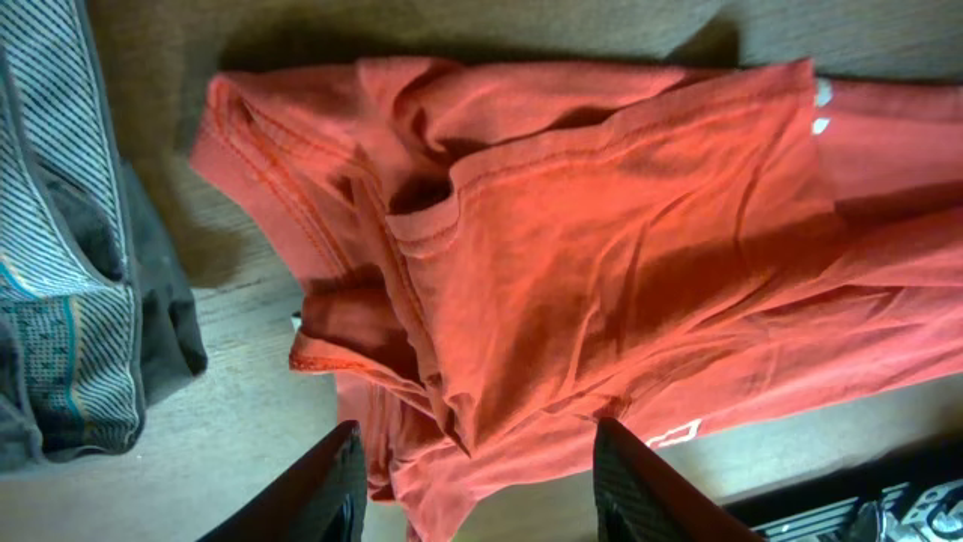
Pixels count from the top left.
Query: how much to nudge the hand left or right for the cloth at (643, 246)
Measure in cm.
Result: 6.9cm right.
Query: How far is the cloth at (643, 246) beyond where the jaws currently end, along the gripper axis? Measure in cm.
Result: 12.3cm.
